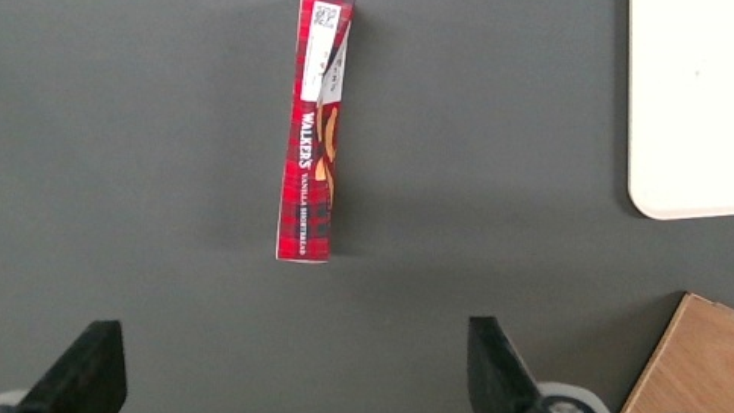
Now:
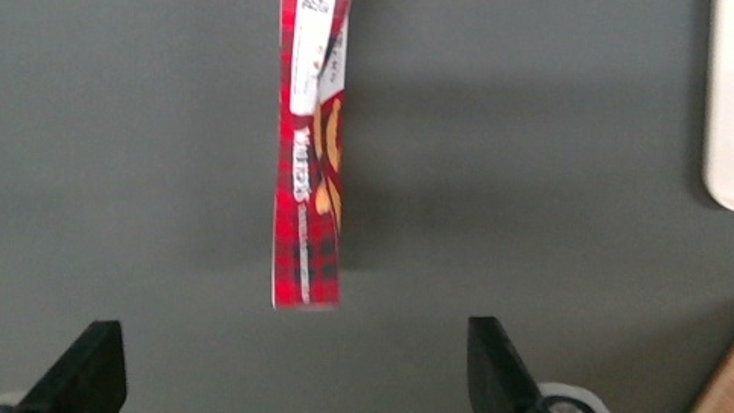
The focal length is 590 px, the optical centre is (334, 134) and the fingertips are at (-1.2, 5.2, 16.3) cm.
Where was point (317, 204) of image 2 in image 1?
[316, 173]
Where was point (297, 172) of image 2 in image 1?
[303, 146]
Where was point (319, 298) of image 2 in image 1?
[313, 252]
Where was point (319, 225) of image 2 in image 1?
[317, 190]
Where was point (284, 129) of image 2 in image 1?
[295, 113]
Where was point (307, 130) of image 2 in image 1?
[312, 114]
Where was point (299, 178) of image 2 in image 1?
[304, 150]
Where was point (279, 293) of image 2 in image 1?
[282, 246]
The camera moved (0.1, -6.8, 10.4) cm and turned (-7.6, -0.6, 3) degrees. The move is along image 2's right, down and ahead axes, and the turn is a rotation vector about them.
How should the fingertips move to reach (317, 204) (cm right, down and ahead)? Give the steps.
In image 1: (316, 173)
Lens distortion: small
Without the rotation = (316, 173) rotated by (7.6, 0.6, -3) degrees = (322, 95)
Parallax in y = 95 - 204 = -109 px
Pixels from centre = 95 - 134 = -39 px
Depth = (focal length * move down - pixels from centre * move ahead) / parallax = (590 * (-6.8) - (-39) * 10.4) / (-109) = (-4012 - (-405.6)) / (-109) = -3606.4 / (-109) = 33.1 cm
Right of the camera = (x - centre x) * depth / focal length = (317 - 334) * 33.1 / 590 = -1.0 cm
Down from the camera = (y - centre y) * depth / focal length = (204 - 134) * 33.1 / 590 = 3.9 cm
Offset = (right, down, depth) - fingertips = (-1.0, 3.9, 33.1) - (-1.2, 5.2, 16.3) = (0.2, -1.3, 16.8) cm
Between the fingers? no
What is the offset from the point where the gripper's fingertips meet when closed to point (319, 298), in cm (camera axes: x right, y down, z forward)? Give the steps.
In image 1: (313, 252)
Lens distortion: small
Without the rotation = (313, 252) rotated by (7.6, 0.6, -3) degrees = (324, 173)
Parallax in y = 173 - 298 = -125 px
Pixels from centre = 173 - 134 = 39 px
Depth = (focal length * move down - pixels from centre * move ahead) / parallax = (590 * (-6.8) - 39 * 10.4) / (-125) = (-4012 - 405.6) / (-125) = -4417.6 / (-125) = 35.3 cm
Right of the camera = (x - centre x) * depth / focal length = (319 - 334) * 35.3 / 590 = -0.9 cm
Down from the camera = (y - centre y) * depth / focal length = (298 - 134) * 35.3 / 590 = 9.8 cm
Offset = (right, down, depth) - fingertips = (-0.9, 9.8, 35.3) - (-1.2, 5.2, 16.3) = (0.3, 4.6, 19.0) cm
Between the fingers? no
